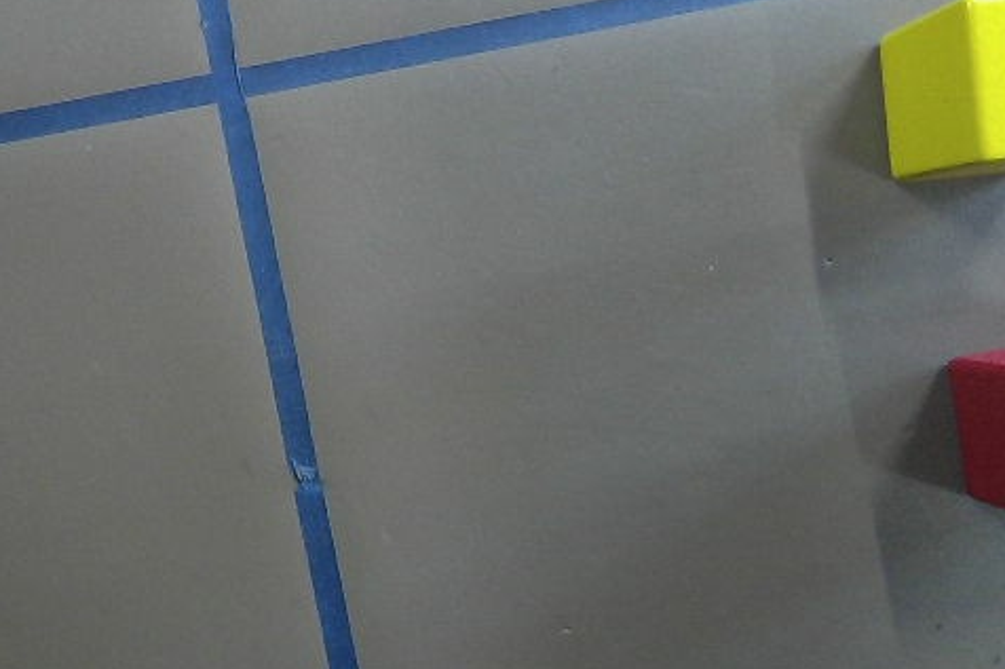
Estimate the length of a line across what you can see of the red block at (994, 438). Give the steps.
Actual size ≈ 5.0 cm
Endpoints: (994, 351), (994, 503)
Size in the image = 503 - 351 = 152 px
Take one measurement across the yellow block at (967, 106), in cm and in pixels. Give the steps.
Actual size ≈ 5.1 cm
Endpoints: (958, 1), (973, 171)
Size in the image = √((973 - 958)² + (171 - 1)²) = 171 px
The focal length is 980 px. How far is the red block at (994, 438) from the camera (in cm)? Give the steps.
Depth = focal length · actual size / size in the image = 980 · 5.0 / 152 = 32.2 cm
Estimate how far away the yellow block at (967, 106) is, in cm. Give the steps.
Depth = focal length · actual size / size in the image = 980 · 5.1 / 171 = 29.2 cm
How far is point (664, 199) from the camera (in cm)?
33.4
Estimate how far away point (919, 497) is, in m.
0.338
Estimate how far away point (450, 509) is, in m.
0.335
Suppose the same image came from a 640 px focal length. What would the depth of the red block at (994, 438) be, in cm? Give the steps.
Depth = focal length · actual size / size in the image = 640 · 5.0 / 152 = 21.1 cm
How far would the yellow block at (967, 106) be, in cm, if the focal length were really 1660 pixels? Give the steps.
Depth = focal length · actual size / size in the image = 1660 · 5.1 / 171 = 49.5 cm
